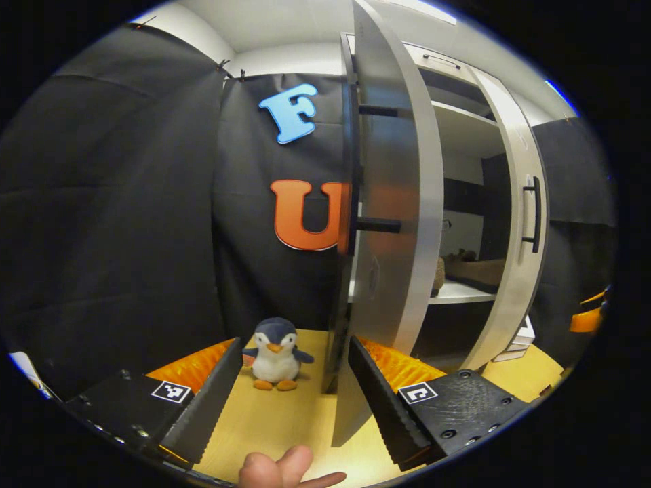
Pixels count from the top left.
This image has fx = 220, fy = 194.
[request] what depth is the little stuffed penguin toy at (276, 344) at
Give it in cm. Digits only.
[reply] 44.2
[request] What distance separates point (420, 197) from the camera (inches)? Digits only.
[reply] 4.3
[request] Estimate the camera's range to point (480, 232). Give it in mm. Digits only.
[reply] 624
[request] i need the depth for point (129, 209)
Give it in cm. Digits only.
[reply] 39.9
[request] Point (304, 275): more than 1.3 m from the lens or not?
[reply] Nope.
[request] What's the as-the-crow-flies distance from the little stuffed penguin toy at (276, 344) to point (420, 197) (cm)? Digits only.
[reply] 47.2
